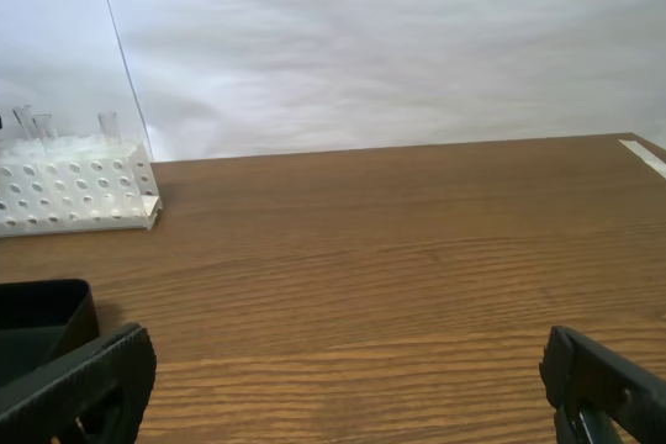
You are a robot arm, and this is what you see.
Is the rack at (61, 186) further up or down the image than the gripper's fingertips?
up
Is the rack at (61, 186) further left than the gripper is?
yes
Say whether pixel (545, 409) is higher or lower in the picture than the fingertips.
lower
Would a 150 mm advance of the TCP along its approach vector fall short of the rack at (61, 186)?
yes
